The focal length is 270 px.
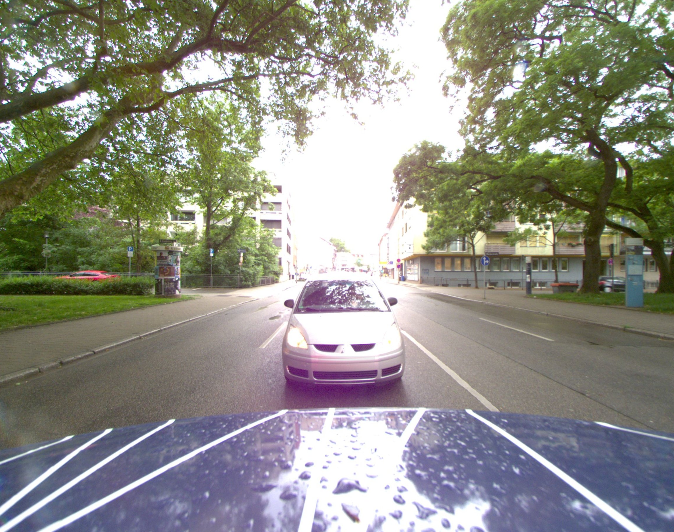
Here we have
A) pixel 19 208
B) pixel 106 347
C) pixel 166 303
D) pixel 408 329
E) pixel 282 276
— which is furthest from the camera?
pixel 282 276

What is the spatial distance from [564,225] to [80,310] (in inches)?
1510

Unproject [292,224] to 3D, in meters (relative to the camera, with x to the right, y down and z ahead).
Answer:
(-10.55, -9.79, 63.05)

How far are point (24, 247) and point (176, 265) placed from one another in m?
23.1

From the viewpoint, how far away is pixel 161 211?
1766 centimetres

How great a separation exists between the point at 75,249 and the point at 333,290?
102 feet

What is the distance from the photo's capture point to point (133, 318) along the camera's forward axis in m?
9.25

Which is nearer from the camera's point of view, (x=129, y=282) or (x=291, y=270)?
(x=129, y=282)

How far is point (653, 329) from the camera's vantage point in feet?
25.7

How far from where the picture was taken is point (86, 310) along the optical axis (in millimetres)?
9170

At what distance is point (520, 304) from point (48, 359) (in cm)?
1746

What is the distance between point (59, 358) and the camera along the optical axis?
5.13 metres

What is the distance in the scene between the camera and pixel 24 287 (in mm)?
15363

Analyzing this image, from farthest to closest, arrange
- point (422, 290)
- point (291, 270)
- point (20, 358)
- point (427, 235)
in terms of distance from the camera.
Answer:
point (291, 270)
point (427, 235)
point (422, 290)
point (20, 358)

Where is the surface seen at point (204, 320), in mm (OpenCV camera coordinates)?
(-4877, 2008, 9706)

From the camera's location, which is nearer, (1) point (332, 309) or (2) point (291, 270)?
(1) point (332, 309)

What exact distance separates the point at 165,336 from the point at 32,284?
1562 cm

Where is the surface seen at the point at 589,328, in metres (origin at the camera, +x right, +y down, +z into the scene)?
(8.09, 2.01, 8.67)

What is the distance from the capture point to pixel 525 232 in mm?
31025

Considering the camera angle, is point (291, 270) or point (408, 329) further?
point (291, 270)

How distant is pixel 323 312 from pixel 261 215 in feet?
143

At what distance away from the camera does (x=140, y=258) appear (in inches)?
1037

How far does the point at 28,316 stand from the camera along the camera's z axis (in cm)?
776
